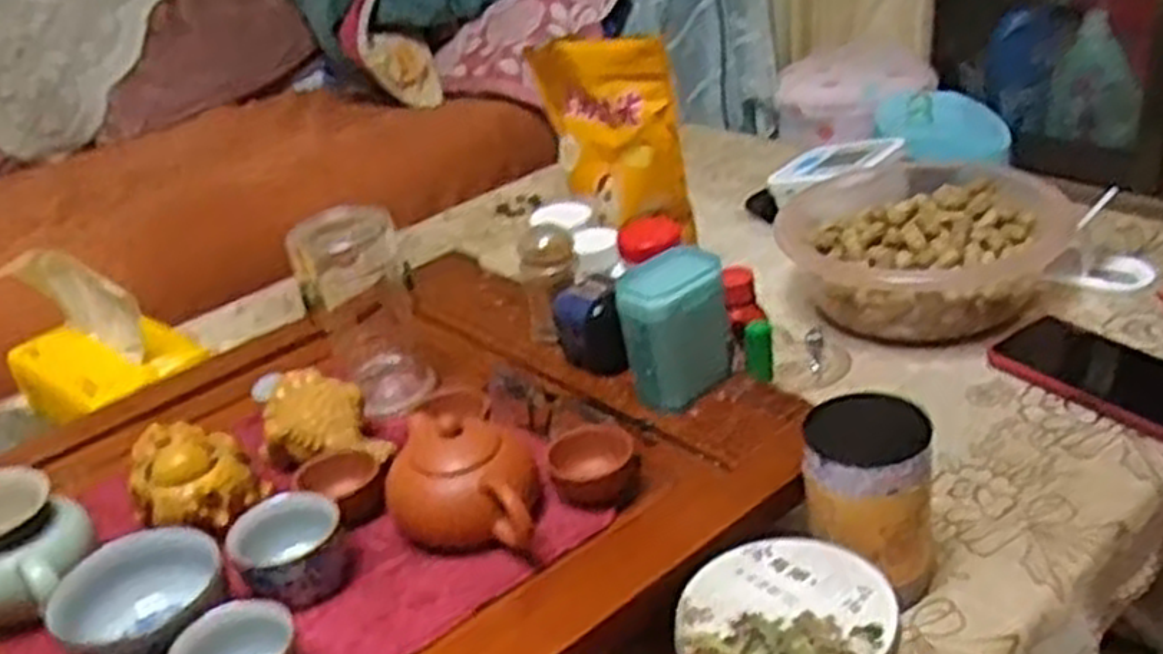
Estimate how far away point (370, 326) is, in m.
0.677
